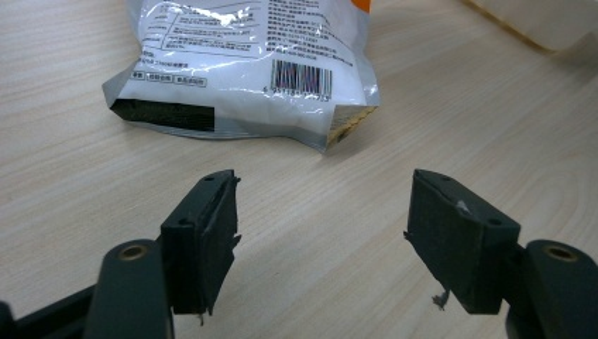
From the camera's point of view, is point <31, 37> more than 80 mm away? (Y/N) Y
Report the depth value at the pouch located at <247, 64>. 167 mm
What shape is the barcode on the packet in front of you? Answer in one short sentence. The barcode is rectangular.
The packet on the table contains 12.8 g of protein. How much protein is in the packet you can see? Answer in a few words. 12.8 g of protein
Let me know the depth of point <422, 153>. 195 mm
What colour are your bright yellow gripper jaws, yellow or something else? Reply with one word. Black.
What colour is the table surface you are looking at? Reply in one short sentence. The table surface is a light wood brown.
Compute the depth of point <367, 109> in camera coordinates. 177 mm
